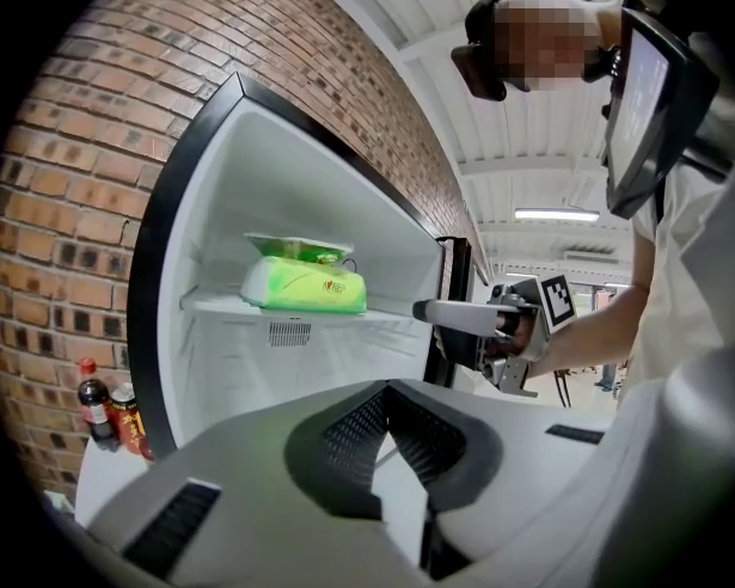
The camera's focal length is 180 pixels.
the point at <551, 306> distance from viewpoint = 12.1 centimetres
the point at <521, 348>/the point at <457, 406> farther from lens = the point at <521, 348>
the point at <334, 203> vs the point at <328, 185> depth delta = 3.3 centimetres
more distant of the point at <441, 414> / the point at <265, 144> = the point at <265, 144>
